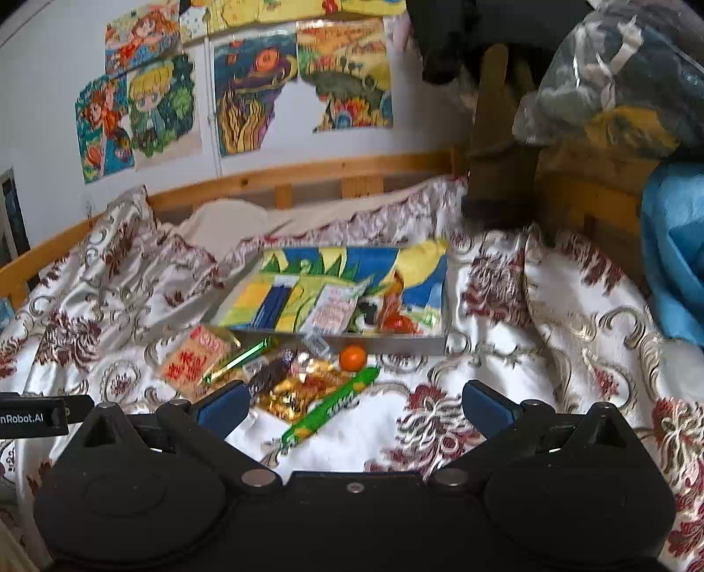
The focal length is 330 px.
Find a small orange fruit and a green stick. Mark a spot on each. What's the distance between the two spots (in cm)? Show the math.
Small orange fruit: pixel (353, 357), depth: about 39.1 cm
Green stick: pixel (330, 407), depth: about 32.8 cm
Offset across the image: about 4.9 cm
Depth offset = 39.1 - 32.8 = 6.3 cm
Total distance = sqrt(offset across the image^2 + depth offset^2) = sqrt(4.9^2 + 6.3^2) = 8.0 cm
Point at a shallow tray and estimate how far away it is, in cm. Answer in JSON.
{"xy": [396, 344], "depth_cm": 39.9}
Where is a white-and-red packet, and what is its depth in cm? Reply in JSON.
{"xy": [335, 313], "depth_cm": 48.3}
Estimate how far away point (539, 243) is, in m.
0.47
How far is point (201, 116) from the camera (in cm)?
80.6
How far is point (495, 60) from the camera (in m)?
0.43
